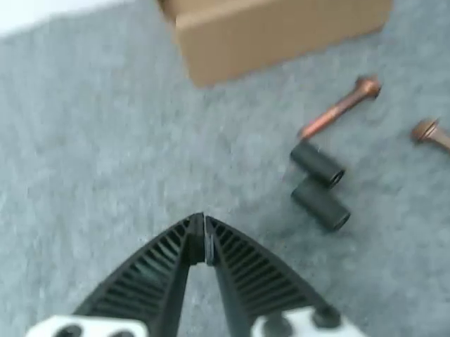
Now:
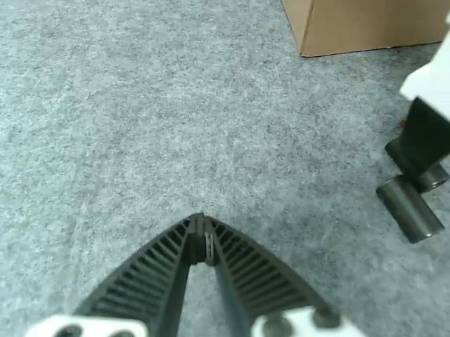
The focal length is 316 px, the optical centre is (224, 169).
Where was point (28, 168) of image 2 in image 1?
out of view
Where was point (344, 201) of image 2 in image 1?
[269, 214]
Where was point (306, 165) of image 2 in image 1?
[229, 193]
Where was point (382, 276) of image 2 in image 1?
[315, 269]
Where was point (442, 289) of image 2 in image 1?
[369, 264]
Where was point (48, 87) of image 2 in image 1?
out of view
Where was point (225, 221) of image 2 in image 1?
hidden
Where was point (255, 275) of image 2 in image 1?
on the gripper
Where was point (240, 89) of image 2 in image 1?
[157, 144]
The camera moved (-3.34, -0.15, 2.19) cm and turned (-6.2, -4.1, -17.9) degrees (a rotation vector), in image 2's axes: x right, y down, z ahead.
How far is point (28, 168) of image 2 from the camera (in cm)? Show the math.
Match in image 1: out of view, so can't triangulate
Depth ≈ 20.2 cm
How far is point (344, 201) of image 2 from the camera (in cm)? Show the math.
Match in image 1: (269, 214)
Lens distortion: small
Corrected for the turn = (269, 214) rotated by (6.2, 4.1, 17.9) degrees = (281, 195)
Shift in x = 281 − 344 = -63 px
Pixels from centre = 281 − 224 = 57 px
Depth = (focal length × move right − pixels from centre × move ahead) ÷ shift = (316 × (-3.34) − 57 × 2.19) ÷ (-63) = (-1055.44 − 124.83) ÷ (-63) = -1180.27 ÷ (-63) = 18.7 cm
